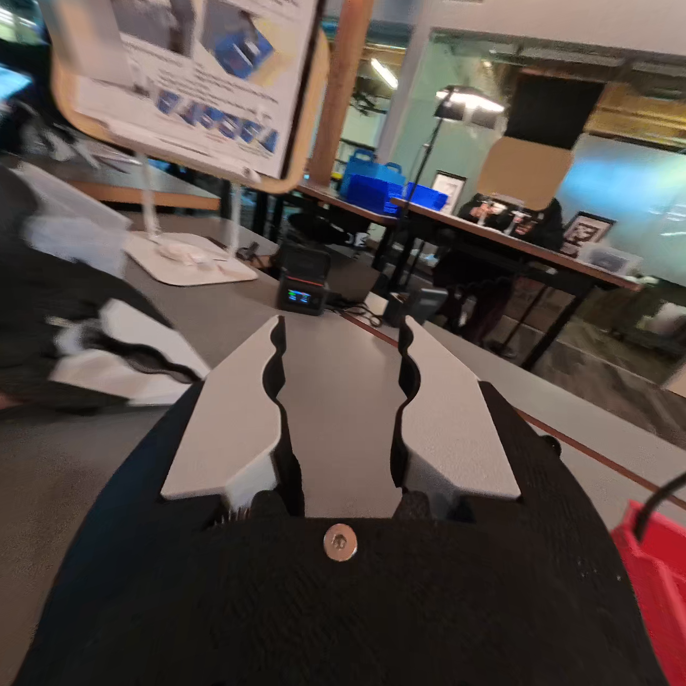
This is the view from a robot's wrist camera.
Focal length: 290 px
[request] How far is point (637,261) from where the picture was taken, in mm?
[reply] Around 1419 mm
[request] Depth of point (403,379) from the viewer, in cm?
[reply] Around 10.9 cm
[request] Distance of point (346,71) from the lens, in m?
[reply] Around 2.364 m
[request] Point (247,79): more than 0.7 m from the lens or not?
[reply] No
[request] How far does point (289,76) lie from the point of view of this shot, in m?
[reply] Around 0.412 m
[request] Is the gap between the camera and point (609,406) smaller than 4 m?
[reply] Yes
